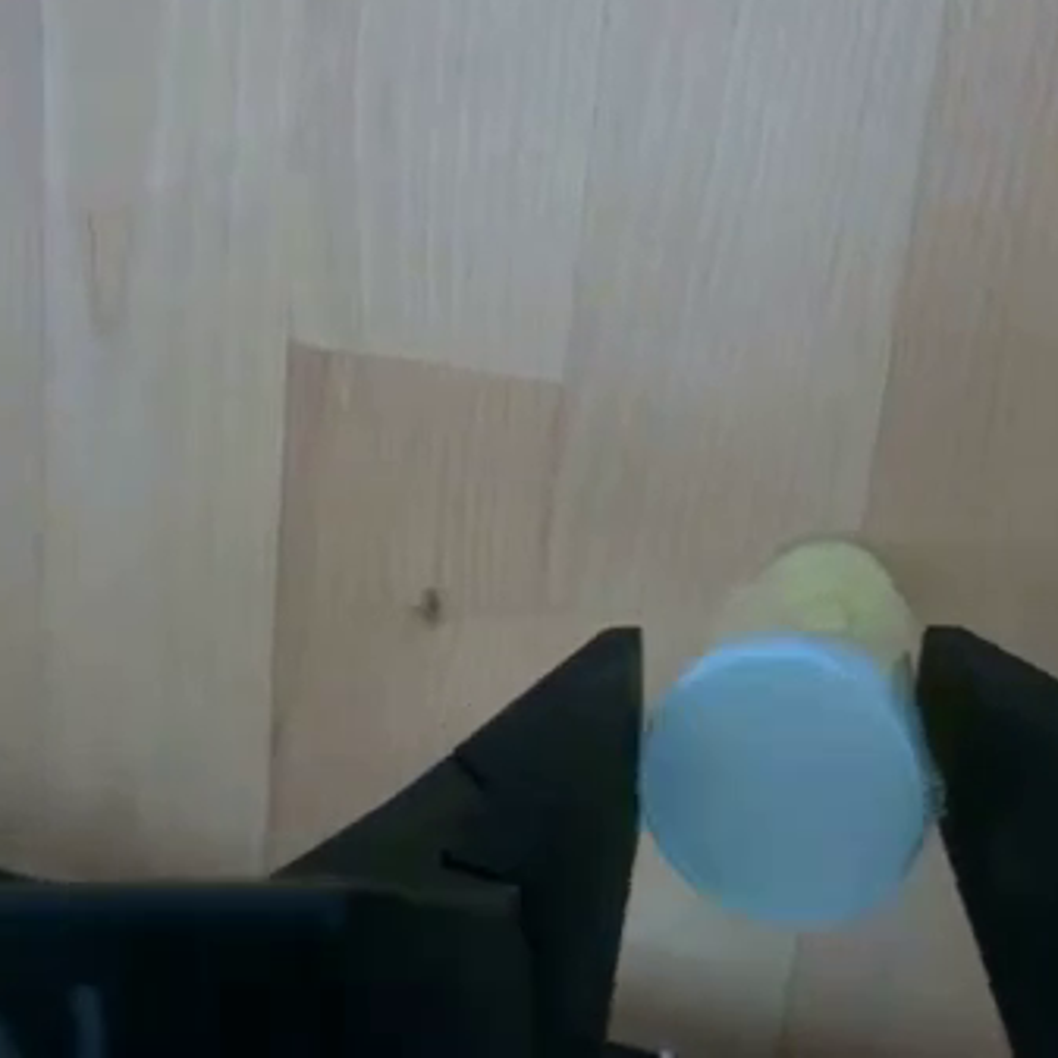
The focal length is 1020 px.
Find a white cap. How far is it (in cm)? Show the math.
Location: (786, 792)
Endpoints: (788, 635), (788, 921)
Size in the image = 921 - 635 = 286 px
True size ≈ 2.6 cm
Depth = focal length × true size / size in the image = 1020 × 2.6 / 286 = 9.3 cm
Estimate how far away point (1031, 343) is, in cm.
13.8
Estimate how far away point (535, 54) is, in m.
0.145
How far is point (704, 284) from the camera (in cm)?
14.6
